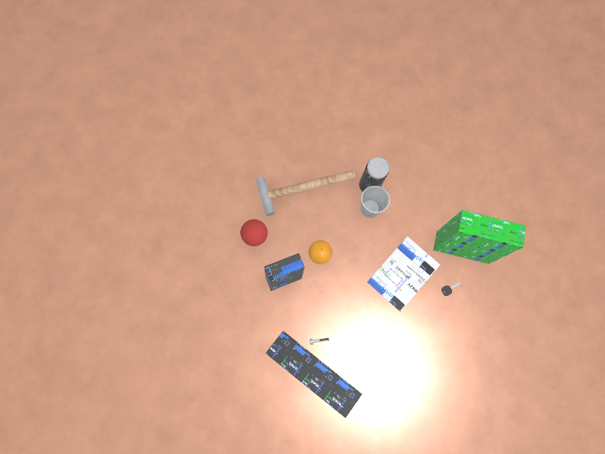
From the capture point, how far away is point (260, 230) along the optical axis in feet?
4.42

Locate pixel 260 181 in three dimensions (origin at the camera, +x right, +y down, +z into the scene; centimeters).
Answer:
(-12.0, -13.0, 142.4)

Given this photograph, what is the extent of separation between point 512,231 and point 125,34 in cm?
126.9

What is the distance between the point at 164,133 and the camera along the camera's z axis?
4.847 feet

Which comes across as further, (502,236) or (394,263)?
(394,263)

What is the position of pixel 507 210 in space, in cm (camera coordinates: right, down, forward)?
(60.4, -4.8, 146.3)

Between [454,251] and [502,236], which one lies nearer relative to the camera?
[502,236]

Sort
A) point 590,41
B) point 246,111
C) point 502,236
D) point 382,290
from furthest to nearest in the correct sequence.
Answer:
point 590,41, point 246,111, point 382,290, point 502,236

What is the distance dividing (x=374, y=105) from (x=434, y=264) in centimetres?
51.9

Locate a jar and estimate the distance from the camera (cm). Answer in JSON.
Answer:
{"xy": [374, 173], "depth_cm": 132.0}

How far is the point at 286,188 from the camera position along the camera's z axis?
4.666 feet

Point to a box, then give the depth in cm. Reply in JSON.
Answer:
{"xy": [284, 271], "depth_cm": 120.8}

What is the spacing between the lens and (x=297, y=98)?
152.8 centimetres

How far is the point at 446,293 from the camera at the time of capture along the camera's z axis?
1.39m

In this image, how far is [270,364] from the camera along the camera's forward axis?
1318mm

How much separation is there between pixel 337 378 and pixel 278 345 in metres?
0.14

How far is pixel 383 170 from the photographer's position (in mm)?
1324

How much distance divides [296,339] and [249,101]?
28.24 inches

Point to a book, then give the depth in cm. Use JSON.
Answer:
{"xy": [403, 273], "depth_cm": 138.8}

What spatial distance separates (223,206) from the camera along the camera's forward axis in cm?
142.6
